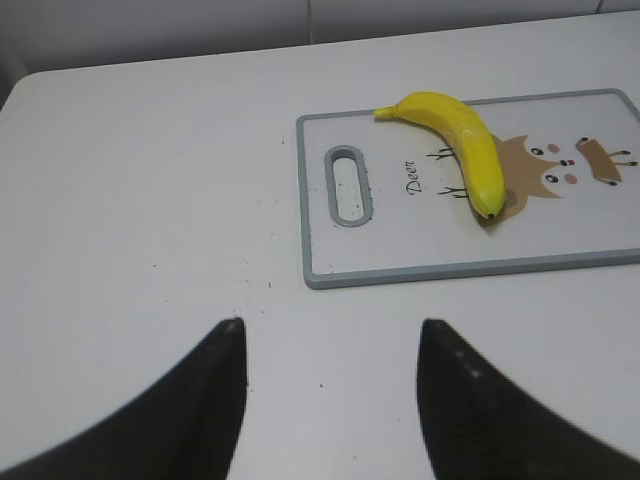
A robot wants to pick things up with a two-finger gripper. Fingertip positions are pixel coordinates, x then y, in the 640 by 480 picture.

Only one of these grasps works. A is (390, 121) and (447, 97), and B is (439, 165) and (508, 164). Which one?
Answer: B

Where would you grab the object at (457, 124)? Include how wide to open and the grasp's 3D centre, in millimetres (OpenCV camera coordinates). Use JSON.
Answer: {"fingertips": [[431, 158], [491, 130]], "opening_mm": 76, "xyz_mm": [140, -82, 498]}

